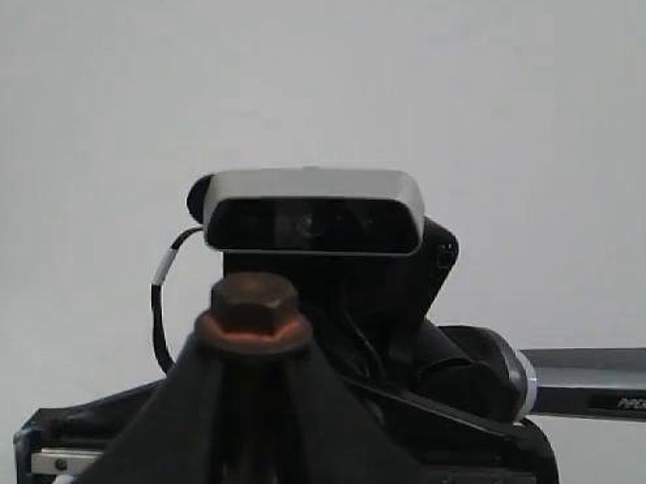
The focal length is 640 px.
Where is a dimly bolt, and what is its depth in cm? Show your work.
Location: (249, 302)
Edge pixels: (210, 303), (298, 303)
Apparent size = 298 − 210 = 88 px
Real size ≈ 1.4 cm
Distance from the camera = focal length × real size ÷ apparent size = 640 × 1.4 ÷ 88 = 10.2 cm
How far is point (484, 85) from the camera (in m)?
0.61
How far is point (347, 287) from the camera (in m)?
0.23
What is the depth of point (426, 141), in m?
0.63
